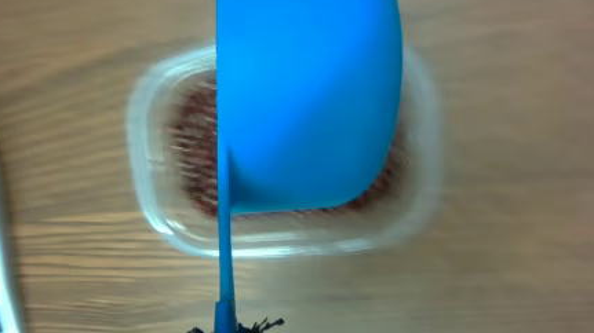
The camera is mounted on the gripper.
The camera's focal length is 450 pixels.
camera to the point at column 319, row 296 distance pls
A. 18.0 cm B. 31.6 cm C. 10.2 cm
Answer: B. 31.6 cm
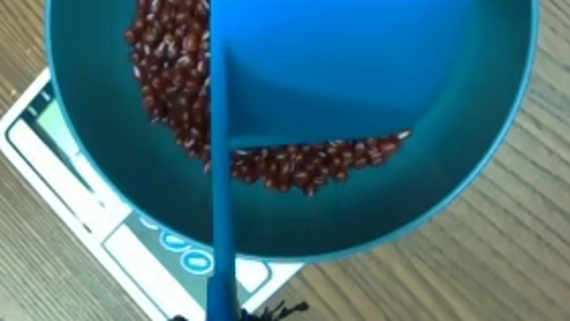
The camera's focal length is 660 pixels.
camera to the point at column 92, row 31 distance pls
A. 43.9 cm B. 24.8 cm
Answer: B. 24.8 cm
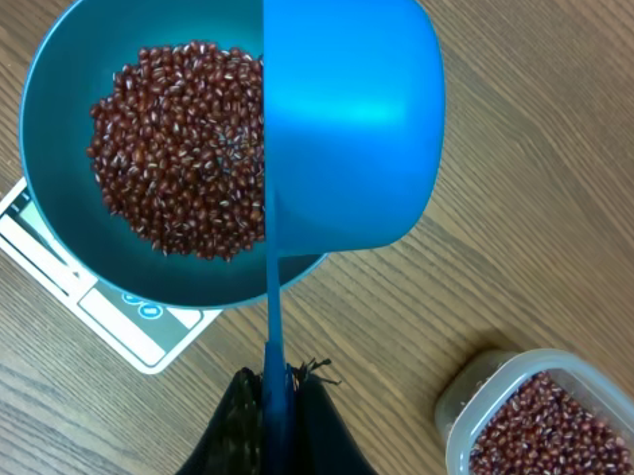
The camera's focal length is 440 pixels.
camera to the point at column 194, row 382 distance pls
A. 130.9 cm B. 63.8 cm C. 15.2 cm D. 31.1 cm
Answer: D. 31.1 cm
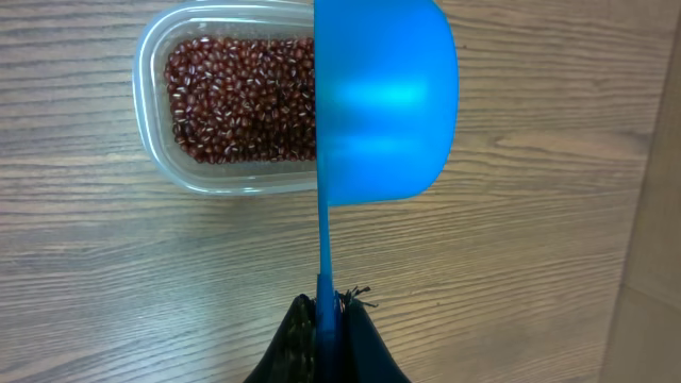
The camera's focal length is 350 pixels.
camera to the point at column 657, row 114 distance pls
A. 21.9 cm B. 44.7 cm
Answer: B. 44.7 cm
